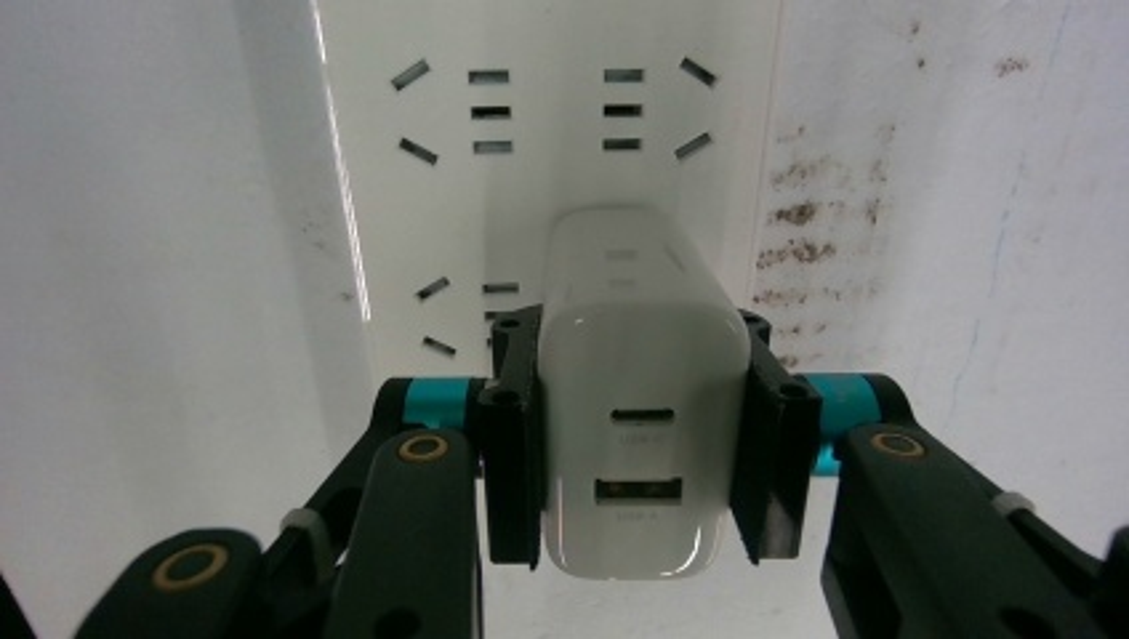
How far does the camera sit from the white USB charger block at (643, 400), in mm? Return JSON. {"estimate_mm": 80}
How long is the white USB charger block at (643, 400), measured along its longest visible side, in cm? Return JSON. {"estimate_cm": 6.9}
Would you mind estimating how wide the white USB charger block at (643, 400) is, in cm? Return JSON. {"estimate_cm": 2.7}
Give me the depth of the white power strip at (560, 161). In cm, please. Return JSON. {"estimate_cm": 11.3}
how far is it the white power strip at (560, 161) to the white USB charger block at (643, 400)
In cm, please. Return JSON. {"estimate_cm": 5.5}
